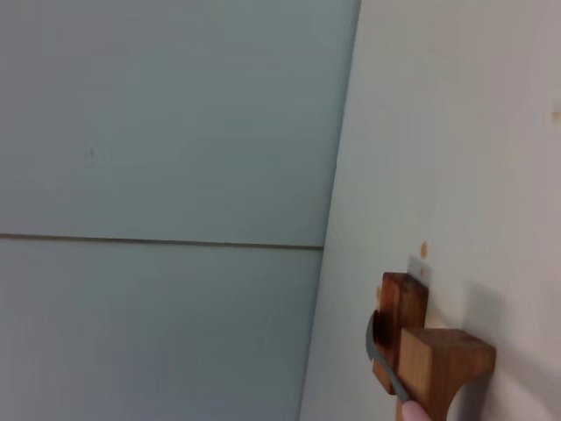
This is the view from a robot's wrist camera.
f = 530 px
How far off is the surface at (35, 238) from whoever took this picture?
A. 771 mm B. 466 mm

B

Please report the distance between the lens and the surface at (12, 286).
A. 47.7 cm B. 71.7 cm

A

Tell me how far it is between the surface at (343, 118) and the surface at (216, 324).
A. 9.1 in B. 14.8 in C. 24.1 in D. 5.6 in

A

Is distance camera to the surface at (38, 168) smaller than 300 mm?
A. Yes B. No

B

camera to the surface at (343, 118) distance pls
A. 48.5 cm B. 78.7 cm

A

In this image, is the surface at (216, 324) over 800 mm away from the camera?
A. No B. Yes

A

